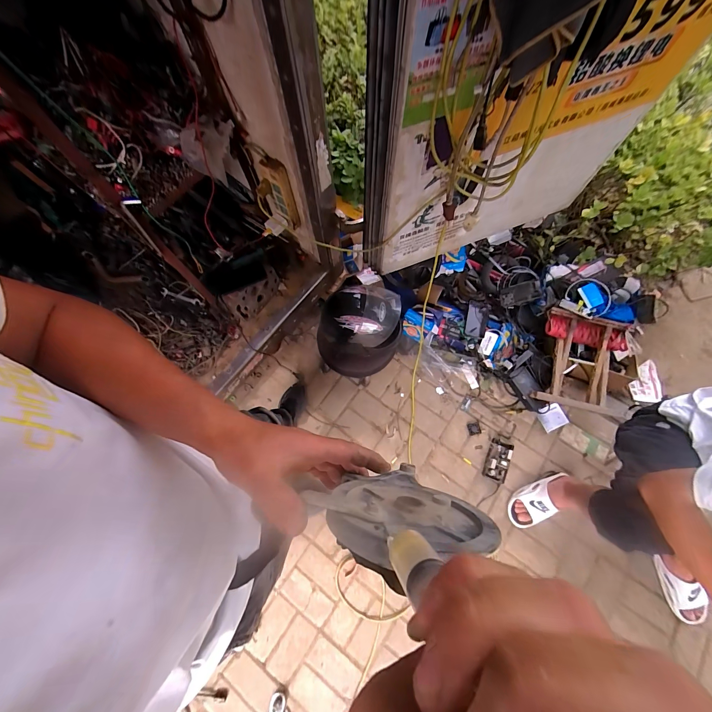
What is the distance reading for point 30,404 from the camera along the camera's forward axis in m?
0.189

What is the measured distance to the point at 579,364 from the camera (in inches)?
47.33

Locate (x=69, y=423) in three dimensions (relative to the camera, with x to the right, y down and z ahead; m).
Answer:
(-0.197, 0.046, 0.210)

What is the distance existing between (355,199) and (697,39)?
0.939m

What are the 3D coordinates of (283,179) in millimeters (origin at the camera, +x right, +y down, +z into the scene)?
(-209, -505, 874)

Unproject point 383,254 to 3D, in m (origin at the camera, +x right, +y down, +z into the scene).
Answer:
(0.091, -0.340, 1.027)

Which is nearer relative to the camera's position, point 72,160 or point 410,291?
point 72,160

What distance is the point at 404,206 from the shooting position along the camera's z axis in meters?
0.816

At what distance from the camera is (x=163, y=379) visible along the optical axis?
0.274m

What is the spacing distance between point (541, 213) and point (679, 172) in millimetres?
416

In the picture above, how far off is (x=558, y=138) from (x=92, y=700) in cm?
119.2

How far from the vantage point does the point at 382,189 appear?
796 millimetres

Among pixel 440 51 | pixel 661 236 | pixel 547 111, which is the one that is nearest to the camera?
pixel 440 51

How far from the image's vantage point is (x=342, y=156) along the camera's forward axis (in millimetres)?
1180

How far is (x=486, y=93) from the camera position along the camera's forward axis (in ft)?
1.664

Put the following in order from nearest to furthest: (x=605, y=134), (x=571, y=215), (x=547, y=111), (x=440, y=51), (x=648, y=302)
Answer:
(x=440, y=51) → (x=547, y=111) → (x=605, y=134) → (x=648, y=302) → (x=571, y=215)

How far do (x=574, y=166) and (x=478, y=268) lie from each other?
1.532 feet

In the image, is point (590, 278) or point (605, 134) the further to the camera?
point (590, 278)

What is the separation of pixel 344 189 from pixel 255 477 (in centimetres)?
125.4

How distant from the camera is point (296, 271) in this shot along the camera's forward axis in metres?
1.201

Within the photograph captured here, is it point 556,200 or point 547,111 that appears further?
point 556,200

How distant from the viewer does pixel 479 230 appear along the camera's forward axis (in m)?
1.099

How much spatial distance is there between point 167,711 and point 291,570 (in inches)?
39.77
